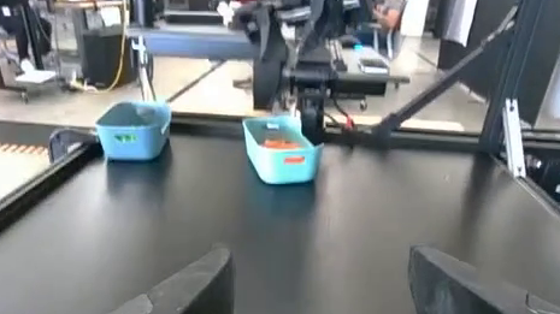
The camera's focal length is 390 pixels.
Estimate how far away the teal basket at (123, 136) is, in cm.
58.8
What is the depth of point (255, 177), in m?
0.592
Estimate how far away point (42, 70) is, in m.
3.886
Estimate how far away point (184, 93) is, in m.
3.510
